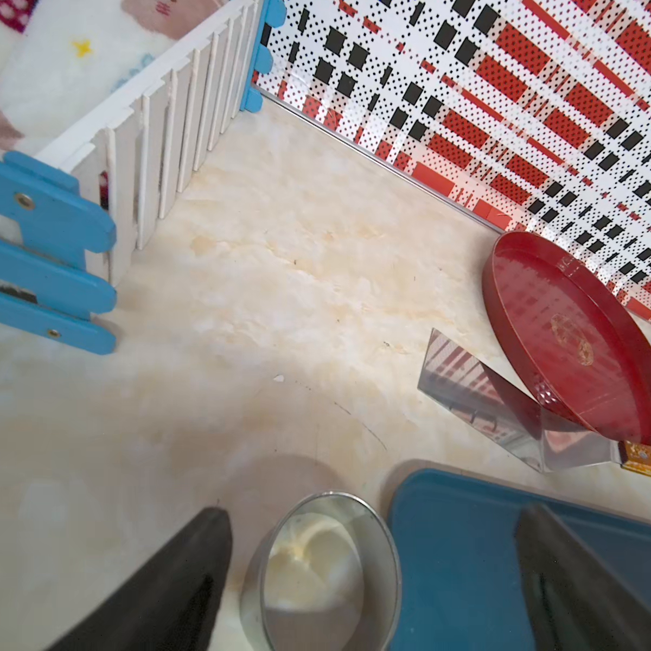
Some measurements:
Measured along the approach axis, the fingertips are short of the cleaver by 19.5 cm.
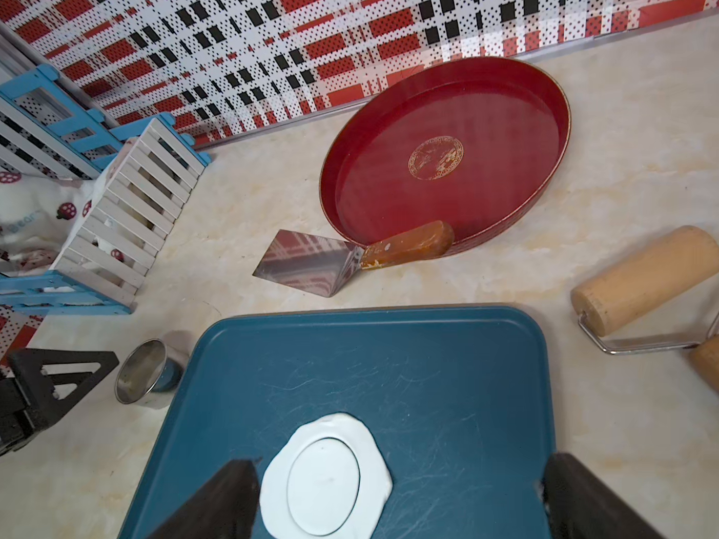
Measured along the approach axis, the fingertips are short of the wooden roller @ (680, 259) by 16.3 cm.
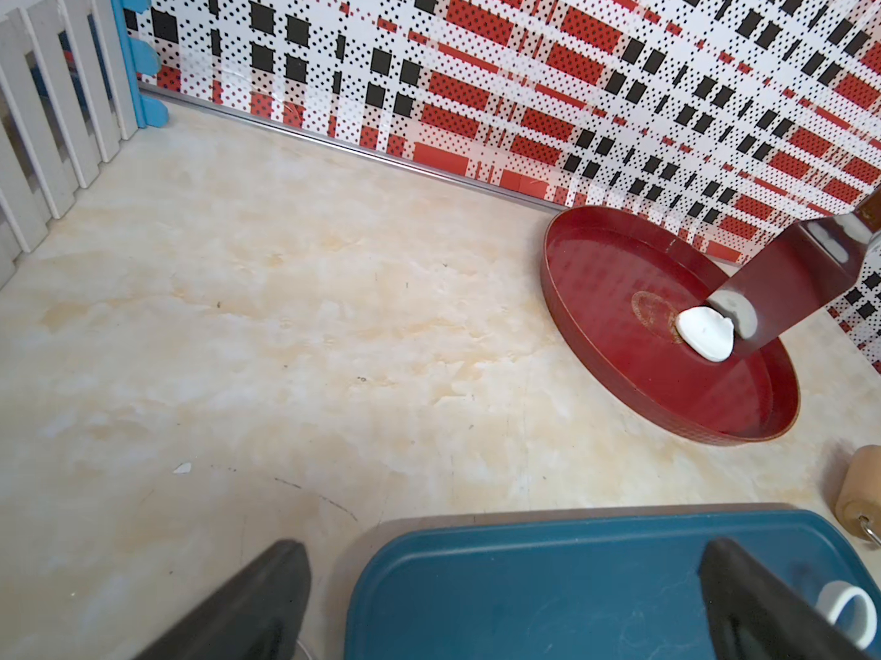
Measured along the approach axis, the fingertips are short of the blue tray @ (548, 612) by 6.9 cm.
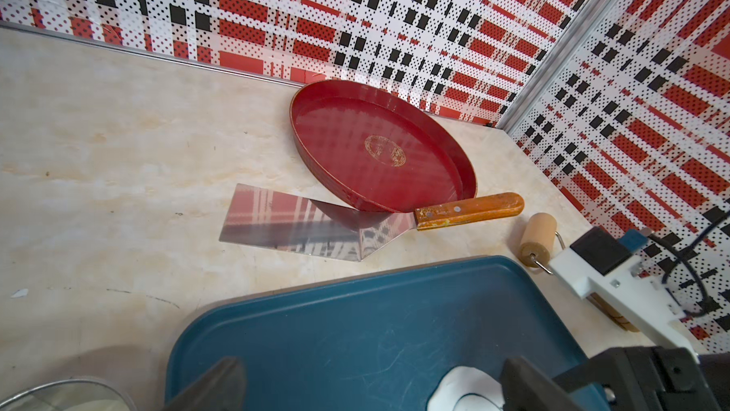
Measured along the approach axis, the fingertips are short of the wooden roller @ (536, 243) by 25.1 cm.
